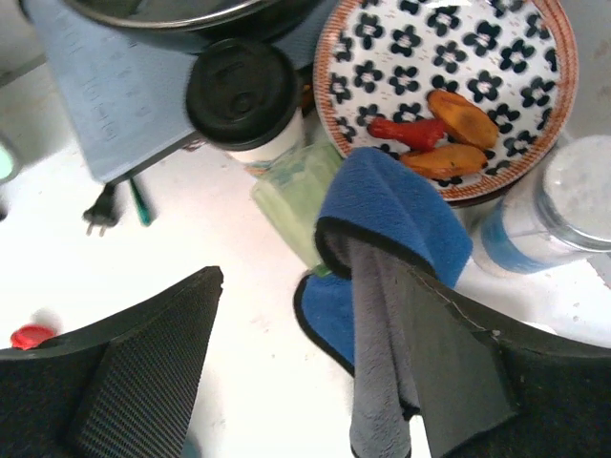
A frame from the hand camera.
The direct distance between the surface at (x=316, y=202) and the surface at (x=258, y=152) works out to 59mm.
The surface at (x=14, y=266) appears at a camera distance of 399mm.
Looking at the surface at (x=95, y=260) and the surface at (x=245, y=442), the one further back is the surface at (x=95, y=260).
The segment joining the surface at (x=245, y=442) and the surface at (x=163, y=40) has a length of 336mm.
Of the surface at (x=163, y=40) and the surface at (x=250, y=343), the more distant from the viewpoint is the surface at (x=250, y=343).
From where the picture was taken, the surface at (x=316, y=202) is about 287mm away.
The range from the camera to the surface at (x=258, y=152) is 288mm.
